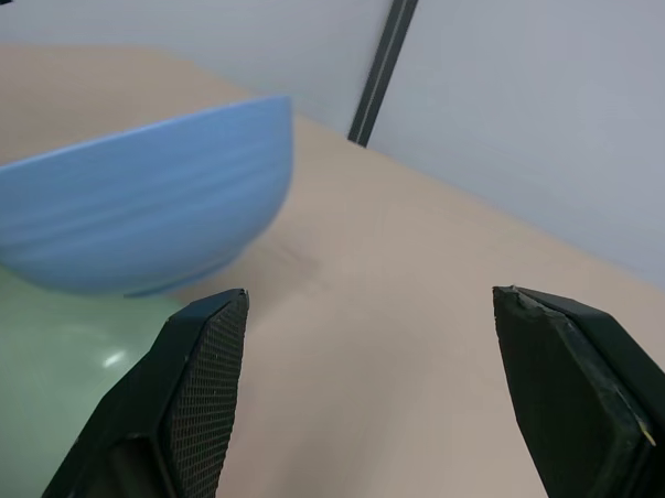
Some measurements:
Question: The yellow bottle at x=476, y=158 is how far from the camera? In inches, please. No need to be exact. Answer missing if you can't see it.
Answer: missing

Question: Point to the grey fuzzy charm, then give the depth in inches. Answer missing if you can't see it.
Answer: missing

Question: Would you say the point at x=427, y=10 or the blue bowl at x=138, y=210 is farther from the camera? Answer missing if you can't see it.
Answer: Between the blue bowl at x=138, y=210 and the point at x=427, y=10, the one that lies farther from the camera is the point at x=427, y=10.

Question: Range to the point at x=243, y=300? In inches, please. No need to be exact.
Answer: From where the picture was taken, the point at x=243, y=300 is about 4 inches away.

